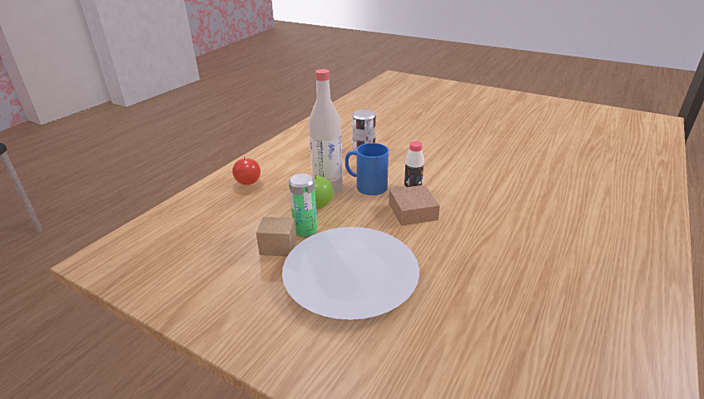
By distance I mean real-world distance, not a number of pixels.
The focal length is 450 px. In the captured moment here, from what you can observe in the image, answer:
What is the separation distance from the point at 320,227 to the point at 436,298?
316 millimetres

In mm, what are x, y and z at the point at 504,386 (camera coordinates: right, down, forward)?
(228, 279, 676)

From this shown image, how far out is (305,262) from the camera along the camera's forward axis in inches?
35.54

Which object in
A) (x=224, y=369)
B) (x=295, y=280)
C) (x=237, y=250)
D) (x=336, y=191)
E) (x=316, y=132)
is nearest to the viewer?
(x=224, y=369)

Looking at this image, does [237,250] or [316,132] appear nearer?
[237,250]

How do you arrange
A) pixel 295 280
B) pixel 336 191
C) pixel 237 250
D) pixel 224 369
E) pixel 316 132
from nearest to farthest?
pixel 224 369 < pixel 295 280 < pixel 237 250 < pixel 316 132 < pixel 336 191

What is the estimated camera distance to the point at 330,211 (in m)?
1.07

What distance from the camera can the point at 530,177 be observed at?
1194 millimetres

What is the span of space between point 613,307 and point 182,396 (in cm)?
127.8

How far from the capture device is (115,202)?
7.959 ft

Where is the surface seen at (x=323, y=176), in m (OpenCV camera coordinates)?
(-0.070, -0.056, 1.099)

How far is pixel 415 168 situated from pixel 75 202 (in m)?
2.12

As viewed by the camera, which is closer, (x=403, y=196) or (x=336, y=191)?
(x=403, y=196)

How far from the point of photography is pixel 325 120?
1.03 m

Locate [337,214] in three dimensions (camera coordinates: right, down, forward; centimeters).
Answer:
(-3.4, 3.6, 105.8)

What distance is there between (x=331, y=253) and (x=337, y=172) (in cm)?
24.6

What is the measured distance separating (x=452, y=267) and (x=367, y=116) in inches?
20.45

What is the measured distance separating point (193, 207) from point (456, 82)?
1210 millimetres

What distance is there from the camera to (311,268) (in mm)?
893

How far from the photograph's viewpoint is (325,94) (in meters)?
1.01

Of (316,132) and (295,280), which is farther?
(316,132)

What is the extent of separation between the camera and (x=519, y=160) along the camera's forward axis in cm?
127.3

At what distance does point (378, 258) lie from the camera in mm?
920
